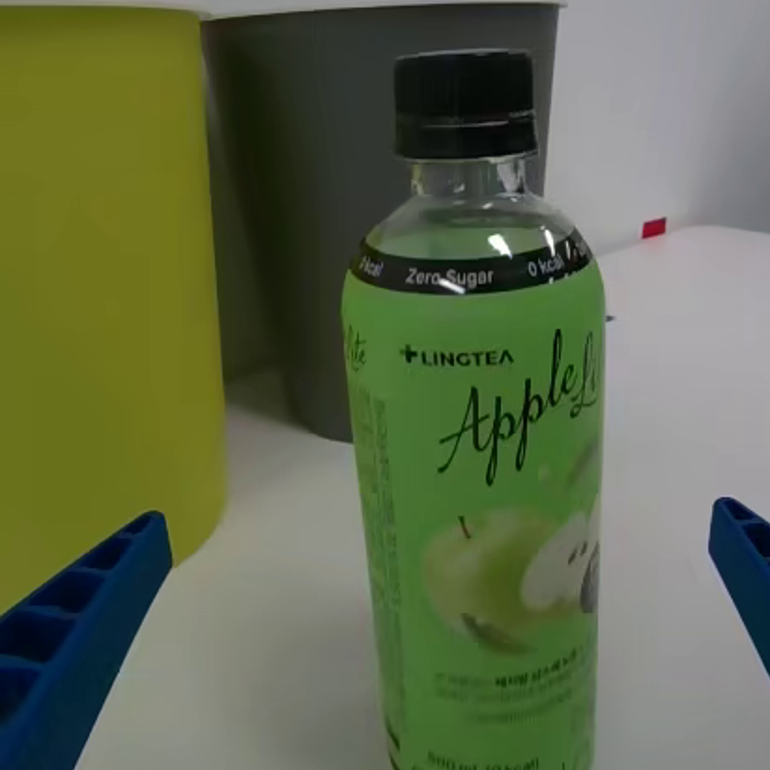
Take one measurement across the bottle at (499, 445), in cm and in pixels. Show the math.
True size ≈ 5.9 cm
Opposite edges: (354, 445), (602, 445)
Size in the image = 602 − 354 = 248 px
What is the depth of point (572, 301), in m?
0.155
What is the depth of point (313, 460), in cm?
40.5
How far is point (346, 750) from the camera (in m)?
0.233
